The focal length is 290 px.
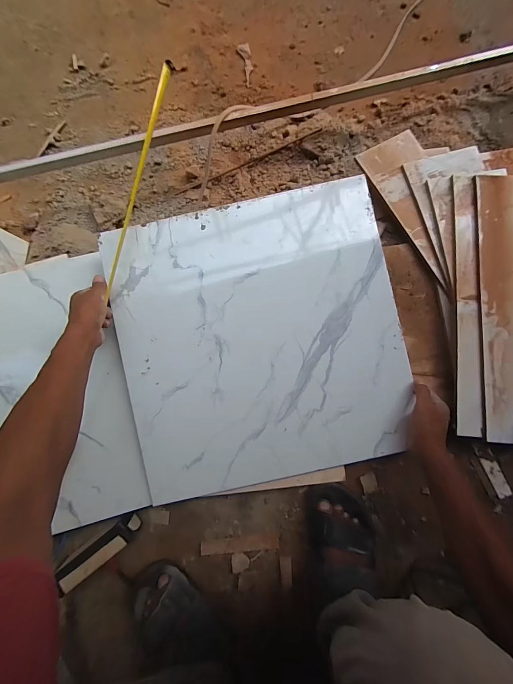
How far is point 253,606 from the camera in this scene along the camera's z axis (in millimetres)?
518

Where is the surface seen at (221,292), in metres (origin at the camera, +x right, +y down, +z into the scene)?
(-0.063, -0.088, 0.516)

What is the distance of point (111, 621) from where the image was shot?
0.54 meters

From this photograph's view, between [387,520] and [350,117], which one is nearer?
[387,520]

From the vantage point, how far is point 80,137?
0.82m

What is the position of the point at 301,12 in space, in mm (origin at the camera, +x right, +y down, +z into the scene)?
(134, -987, 866)

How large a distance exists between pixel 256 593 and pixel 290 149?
96.9cm

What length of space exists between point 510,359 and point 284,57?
99.0 cm

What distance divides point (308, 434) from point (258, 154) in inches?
27.63

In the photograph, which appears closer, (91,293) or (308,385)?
(91,293)

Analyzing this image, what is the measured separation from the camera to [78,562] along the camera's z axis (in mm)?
495

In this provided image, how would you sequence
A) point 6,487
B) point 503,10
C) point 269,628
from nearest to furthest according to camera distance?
point 6,487, point 269,628, point 503,10

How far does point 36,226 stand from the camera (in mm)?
732

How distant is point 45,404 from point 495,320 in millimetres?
698

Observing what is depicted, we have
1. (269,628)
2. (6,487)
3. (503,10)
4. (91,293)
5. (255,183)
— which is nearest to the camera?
(6,487)

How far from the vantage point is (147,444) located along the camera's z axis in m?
0.51

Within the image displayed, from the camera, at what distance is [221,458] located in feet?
1.67

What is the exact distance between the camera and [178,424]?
511 mm

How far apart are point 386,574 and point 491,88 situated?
119.3 centimetres

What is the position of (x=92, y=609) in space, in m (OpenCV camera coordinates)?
(-0.308, 0.504, 0.543)

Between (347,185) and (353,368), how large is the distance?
331mm

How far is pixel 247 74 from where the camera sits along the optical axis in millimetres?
831

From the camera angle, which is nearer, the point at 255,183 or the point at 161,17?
the point at 255,183
